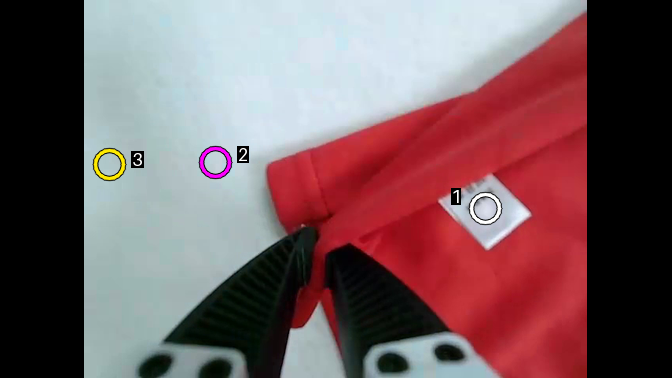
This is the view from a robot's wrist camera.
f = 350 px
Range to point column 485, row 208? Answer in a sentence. It's 15.0 cm away.
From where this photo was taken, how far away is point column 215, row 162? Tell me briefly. About 14.9 cm from the camera.
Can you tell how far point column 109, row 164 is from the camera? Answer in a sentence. It's about 15.8 cm away.
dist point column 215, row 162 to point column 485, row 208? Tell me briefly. 11.5 cm or so.
